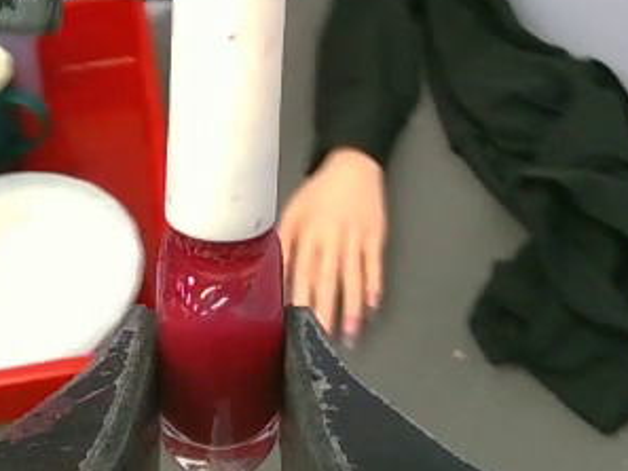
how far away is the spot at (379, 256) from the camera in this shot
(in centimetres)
66.6 centimetres

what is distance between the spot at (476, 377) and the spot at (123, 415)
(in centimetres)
55.2 centimetres

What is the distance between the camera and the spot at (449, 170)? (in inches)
29.9 inches

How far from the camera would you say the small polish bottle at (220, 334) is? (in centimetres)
12.2 centimetres

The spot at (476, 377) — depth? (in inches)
24.6 inches

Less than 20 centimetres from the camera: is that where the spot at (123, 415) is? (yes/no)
Yes

